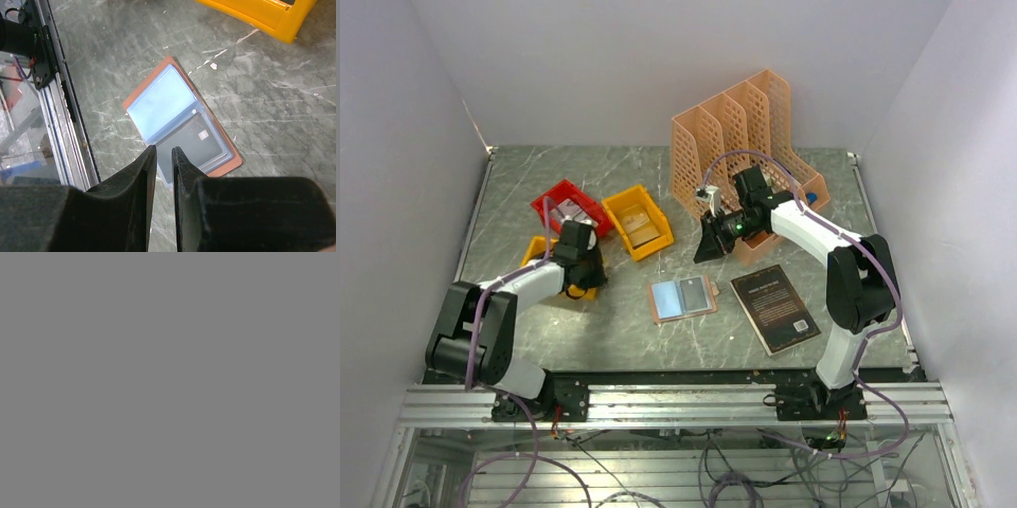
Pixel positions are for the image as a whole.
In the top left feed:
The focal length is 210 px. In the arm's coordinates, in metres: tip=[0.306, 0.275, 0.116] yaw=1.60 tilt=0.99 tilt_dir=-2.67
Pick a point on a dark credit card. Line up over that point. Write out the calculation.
Dark credit card: at (202, 144)
Spot straight below the gripper: (215, 138)
Offset right in the image ≈ -0.015 m
Offset up in the image ≈ -0.009 m
Image right, in the arm's axes = (cos(yaw), sin(yaw)) = (cos(1.60), sin(1.60)) = (-0.029, 1.000)
Image up, in the arm's axes = (-sin(yaw), cos(yaw)) = (-1.000, -0.029)
Move = offset right · image right + offset up · image up = -0.015 · (-0.029, 1.000) + (-0.009) · (-1.000, -0.029) = (0.009, -0.015) m
Goal = tip + move = (0.306, 0.275) + (0.009, -0.015) = (0.315, 0.260) m
Length of the move = √(0.009² + (-0.015)²) = 0.017 m
Lined up before moving (within 0.02 m)? 0.017 < 0.02, so yes
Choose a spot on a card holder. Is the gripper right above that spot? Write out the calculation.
Card holder: at (157, 102)
Spot straight below the gripper: (215, 138)
Offset right in the image ≈ -0.079 m
Offset up in the image ≈ 0.042 m
Image right, in the arm's axes = (cos(yaw), sin(yaw)) = (cos(1.60), sin(1.60)) = (-0.029, 1.000)
Image up, in the arm's axes = (-sin(yaw), cos(yaw)) = (-1.000, -0.029)
Move = offset right · image right + offset up · image up = -0.079 · (-0.029, 1.000) + 0.042 · (-1.000, -0.029) = (-0.040, -0.080) m
Goal = tip + move = (0.306, 0.275) + (-0.040, -0.080) = (0.266, 0.195) m
Length of the move = √((-0.040)² + (-0.080)²) = 0.089 m
Lined up (within 0.02 m)? 0.089 ≥ 0.02, so no
